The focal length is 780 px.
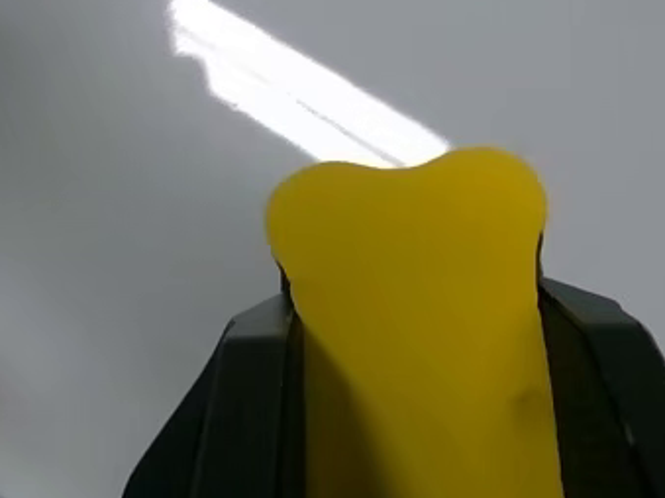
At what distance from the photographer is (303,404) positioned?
8.7 centimetres

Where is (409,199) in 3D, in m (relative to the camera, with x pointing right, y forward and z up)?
(0.010, 0.099, 0.006)

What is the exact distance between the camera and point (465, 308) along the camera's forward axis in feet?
0.30

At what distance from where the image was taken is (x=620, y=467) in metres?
0.07

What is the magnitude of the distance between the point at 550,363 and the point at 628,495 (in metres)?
0.03

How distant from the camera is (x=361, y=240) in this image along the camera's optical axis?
0.319ft

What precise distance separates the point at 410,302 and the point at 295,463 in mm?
27

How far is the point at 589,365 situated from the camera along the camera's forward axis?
77 millimetres

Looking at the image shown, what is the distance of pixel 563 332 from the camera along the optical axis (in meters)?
0.09

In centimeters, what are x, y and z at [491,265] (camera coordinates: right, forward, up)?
(1.9, 9.5, -0.2)

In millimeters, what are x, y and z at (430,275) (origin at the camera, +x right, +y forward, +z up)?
(12, 95, -3)

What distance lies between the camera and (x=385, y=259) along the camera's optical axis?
9.6 cm

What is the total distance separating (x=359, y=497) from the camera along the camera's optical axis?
0.09 metres

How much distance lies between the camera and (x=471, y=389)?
0.09m
